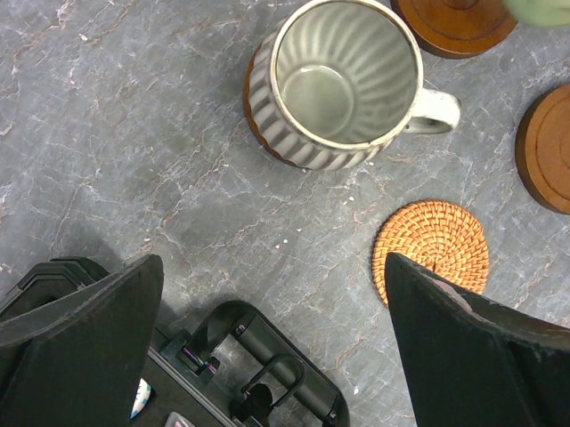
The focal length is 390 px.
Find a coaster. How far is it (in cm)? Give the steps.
Position in the image: (432, 231)
Edges: (373, 257), (486, 242)
Span in the image = √((486 − 373)² + (257 − 242)²) = 114 px
Physical span ≈ 9.4 cm
Depth = focal length × physical span ÷ span in the image = 390 × 9.4 ÷ 114 = 32.2 cm
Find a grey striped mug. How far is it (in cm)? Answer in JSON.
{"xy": [337, 95], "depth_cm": 28.3}
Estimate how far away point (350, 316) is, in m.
0.302
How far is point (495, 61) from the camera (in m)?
0.311
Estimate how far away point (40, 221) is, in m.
0.275
